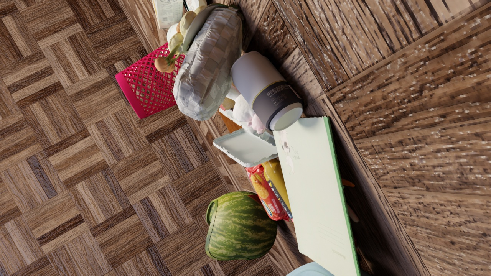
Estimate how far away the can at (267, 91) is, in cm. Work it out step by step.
Opposite edges: (238, 58), (292, 124)
Real span ≈ 12.6 cm
Span in the image = √((292 - 238)² + (124 - 58)²) = 85 px
Focal length ≈ 350 px
Distance = focal length × real span / span in the image = 350 × 12.6 / 85 = 51.9 cm
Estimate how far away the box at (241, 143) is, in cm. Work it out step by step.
Opposite edges: (213, 144), (275, 144)
Real span ≈ 13.0 cm
Span in the image = 275 - 213 = 62 px
Distance = focal length × real span / span in the image = 350 × 13.0 / 62 = 73.4 cm
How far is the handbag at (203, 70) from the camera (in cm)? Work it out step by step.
Opposite edges: (224, 5), (190, 117)
Real span ≈ 18.9 cm
Span in the image = √((224 - 190)² + (117 - 5)²) = 117 px
Distance = focal length × real span / span in the image = 350 × 18.9 / 117 = 56.5 cm
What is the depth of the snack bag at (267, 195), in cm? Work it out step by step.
Opposite edges: (252, 167), (280, 220)
Real span ≈ 14.6 cm
Span in the image = √((280 - 252)² + (220 - 167)²) = 60 px
Distance = focal length × real span / span in the image = 350 × 14.6 / 60 = 85.2 cm
